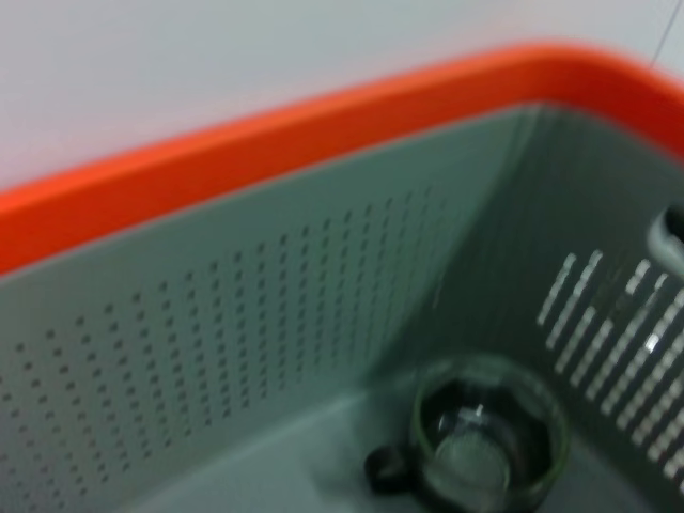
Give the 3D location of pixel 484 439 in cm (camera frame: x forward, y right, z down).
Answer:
(39.9, 9.1, 10.9)

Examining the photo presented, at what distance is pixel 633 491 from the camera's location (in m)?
0.38

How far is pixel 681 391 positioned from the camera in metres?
0.33

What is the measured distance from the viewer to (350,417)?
40.9 cm

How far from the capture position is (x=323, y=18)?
0.23 m

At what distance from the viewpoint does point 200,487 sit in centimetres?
37.2

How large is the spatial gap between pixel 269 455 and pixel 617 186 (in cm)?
24.2

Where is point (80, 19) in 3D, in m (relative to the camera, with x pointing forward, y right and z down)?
(0.191, -0.074, -0.070)

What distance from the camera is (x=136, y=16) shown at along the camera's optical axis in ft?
0.65

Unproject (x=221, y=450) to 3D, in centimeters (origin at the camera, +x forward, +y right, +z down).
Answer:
(38.1, -6.6, 11.1)

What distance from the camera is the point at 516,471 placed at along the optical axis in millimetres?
386

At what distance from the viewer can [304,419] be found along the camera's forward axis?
1.325ft

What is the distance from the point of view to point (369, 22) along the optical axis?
24.4cm
